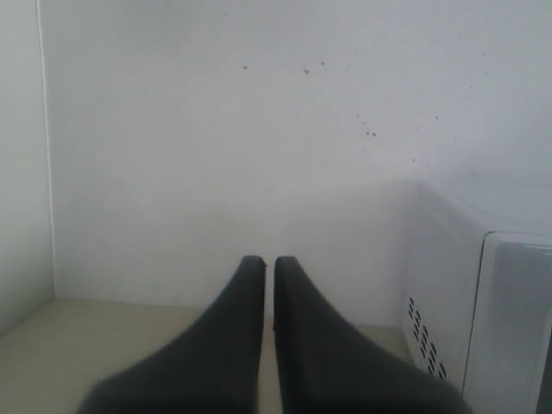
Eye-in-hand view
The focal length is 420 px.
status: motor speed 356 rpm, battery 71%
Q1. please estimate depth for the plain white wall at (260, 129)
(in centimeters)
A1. It's 62.7 cm away.

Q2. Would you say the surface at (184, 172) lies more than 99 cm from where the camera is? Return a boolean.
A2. False

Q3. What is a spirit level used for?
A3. A spirit level is used to check whether a surface is perfectly horizontal or vertical.

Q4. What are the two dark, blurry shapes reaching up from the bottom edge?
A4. The gripper's fingers

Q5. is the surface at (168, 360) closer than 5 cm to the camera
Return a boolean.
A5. False

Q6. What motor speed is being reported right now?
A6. 356 rpm

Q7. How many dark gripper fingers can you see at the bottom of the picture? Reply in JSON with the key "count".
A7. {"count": 2}

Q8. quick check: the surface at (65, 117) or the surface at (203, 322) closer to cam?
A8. The surface at (203, 322) is the nearer one.

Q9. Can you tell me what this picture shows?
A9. A dark gripper points toward a mostly bare tan surface with pale walls around it and a whitish boxy object with a row of dark slots on the right.

